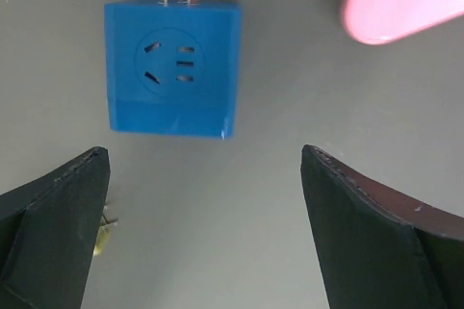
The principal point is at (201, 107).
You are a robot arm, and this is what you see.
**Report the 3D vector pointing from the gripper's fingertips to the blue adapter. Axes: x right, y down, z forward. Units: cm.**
(-1.3, -3.6, 1.1)

